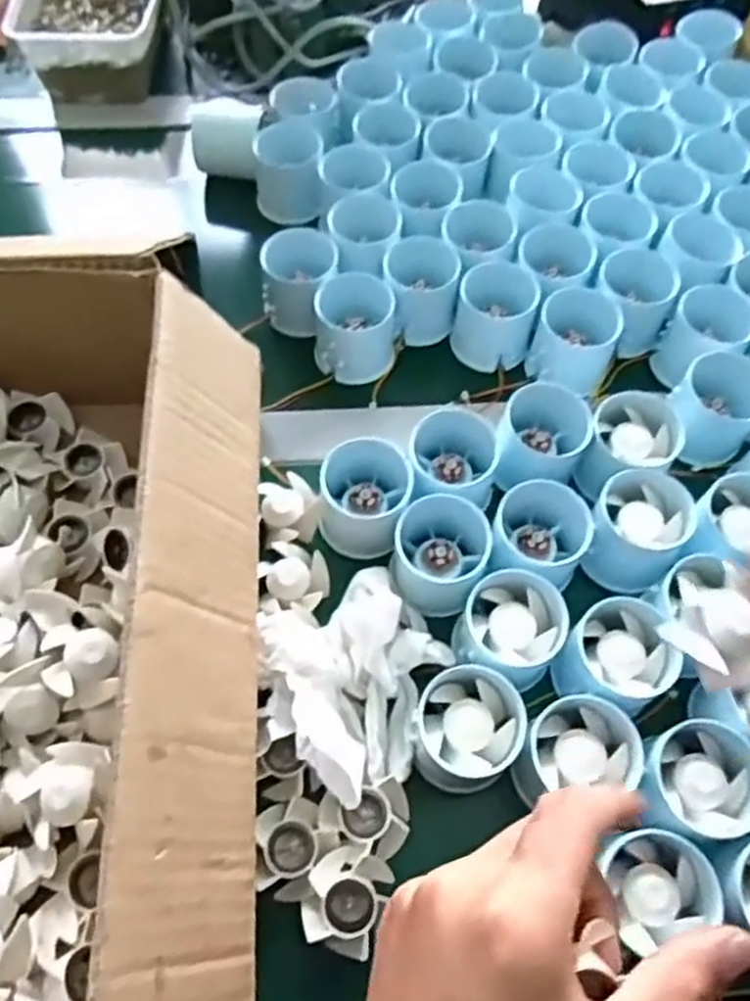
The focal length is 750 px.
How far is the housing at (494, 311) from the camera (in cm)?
50.9
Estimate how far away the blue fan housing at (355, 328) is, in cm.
50.3
